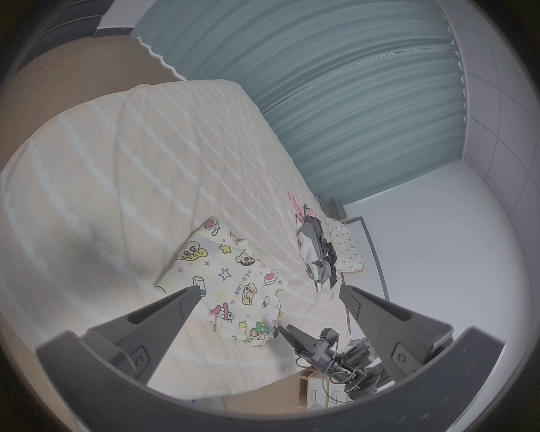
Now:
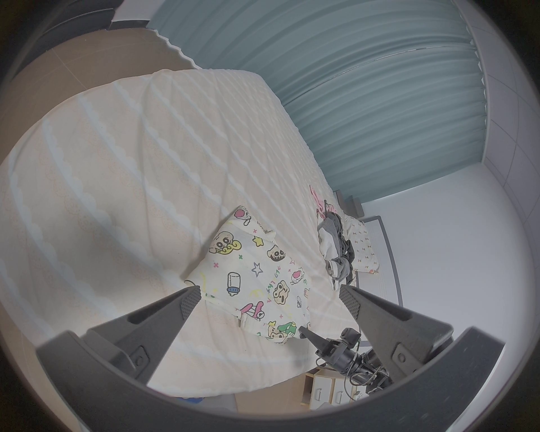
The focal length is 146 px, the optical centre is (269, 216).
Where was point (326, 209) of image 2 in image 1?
[306, 214]
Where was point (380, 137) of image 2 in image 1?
[359, 141]
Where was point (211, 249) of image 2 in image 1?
[178, 256]
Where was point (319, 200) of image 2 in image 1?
[298, 205]
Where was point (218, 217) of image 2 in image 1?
[190, 228]
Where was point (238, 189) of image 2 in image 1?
[210, 200]
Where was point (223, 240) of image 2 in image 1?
[189, 248]
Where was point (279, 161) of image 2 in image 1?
[255, 170]
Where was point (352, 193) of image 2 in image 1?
[334, 196]
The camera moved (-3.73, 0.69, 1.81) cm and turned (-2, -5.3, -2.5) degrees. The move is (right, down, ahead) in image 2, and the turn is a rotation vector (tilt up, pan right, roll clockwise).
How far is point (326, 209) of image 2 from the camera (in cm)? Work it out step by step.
Match in image 1: (306, 214)
Lens distortion: small
With the camera's turn undone = (306, 214) rotated by (2, 5.3, 2.5) degrees = (321, 211)
Parallax in x = 321 - 326 = -5 px, too small to triangulate
Depth: about 87.7 cm
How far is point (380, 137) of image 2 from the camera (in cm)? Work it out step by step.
Match in image 1: (359, 141)
Lens distortion: too large to triangulate
Depth: about 118.7 cm
